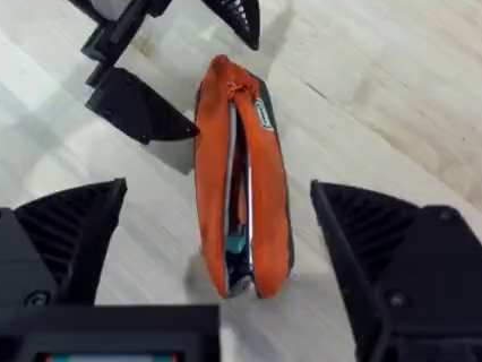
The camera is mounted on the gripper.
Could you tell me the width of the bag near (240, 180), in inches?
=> 3.3
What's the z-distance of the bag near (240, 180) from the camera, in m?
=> 0.375
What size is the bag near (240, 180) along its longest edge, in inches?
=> 8.1
